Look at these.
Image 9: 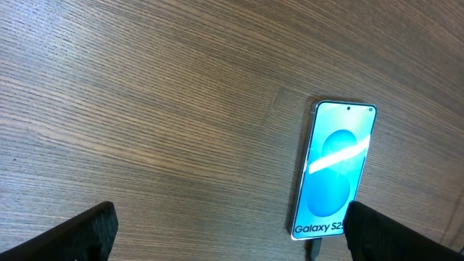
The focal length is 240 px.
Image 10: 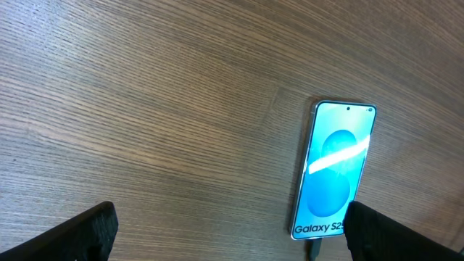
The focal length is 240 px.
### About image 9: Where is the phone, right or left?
right

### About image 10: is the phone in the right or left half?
right

